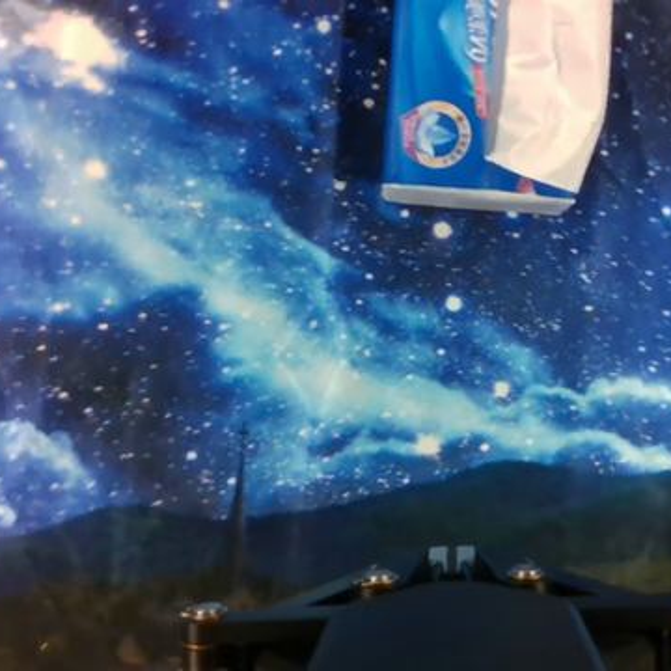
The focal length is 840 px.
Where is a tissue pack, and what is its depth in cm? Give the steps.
Pixel: (494, 114)
Opposite edges: (391, 94), (603, 109)
Size in the image = √((603 − 391)² + (109 − 94)²) = 213 px
True size ≈ 9.9 cm
Distance = focal length × true size / size in the image = 840 × 9.9 / 213 = 39.0 cm
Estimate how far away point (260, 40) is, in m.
0.425
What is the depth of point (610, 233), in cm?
44.8
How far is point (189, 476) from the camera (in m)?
0.431
